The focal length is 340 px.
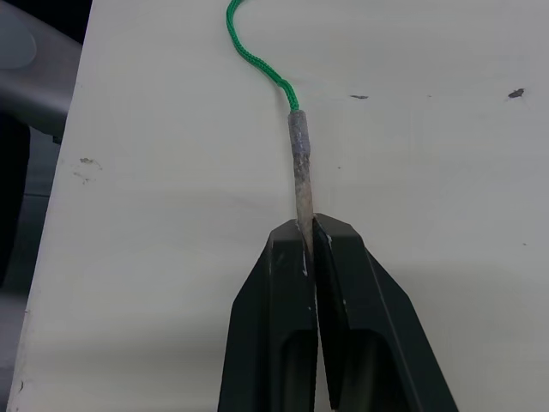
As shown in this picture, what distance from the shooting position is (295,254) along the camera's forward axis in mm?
72

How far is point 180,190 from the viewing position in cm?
10.7

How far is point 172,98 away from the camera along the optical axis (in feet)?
0.386

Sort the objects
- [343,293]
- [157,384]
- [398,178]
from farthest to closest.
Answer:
[398,178]
[157,384]
[343,293]

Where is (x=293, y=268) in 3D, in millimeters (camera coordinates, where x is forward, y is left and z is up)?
(69, -4, -13)

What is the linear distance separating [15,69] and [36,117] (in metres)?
0.041

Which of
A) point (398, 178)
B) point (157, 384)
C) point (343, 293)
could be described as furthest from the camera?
point (398, 178)

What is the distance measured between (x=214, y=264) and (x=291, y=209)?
29mm

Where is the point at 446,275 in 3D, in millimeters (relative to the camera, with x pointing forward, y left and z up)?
(101, -53, -22)

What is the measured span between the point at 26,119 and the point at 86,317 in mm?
290

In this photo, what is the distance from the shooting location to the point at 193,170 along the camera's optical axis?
0.109 metres

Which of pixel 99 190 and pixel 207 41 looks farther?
pixel 207 41

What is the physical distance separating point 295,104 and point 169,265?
6.8 cm

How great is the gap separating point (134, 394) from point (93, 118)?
0.088 meters

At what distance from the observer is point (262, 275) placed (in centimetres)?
7.3

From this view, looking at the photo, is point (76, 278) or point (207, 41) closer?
point (76, 278)

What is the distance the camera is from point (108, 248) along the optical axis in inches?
3.95

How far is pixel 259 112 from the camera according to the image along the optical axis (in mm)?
116

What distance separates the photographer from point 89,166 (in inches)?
4.28

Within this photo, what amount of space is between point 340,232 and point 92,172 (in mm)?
82

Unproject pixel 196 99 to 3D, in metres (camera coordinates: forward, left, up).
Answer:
(0.118, 0.027, 0.036)

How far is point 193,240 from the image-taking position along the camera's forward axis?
4.01 inches
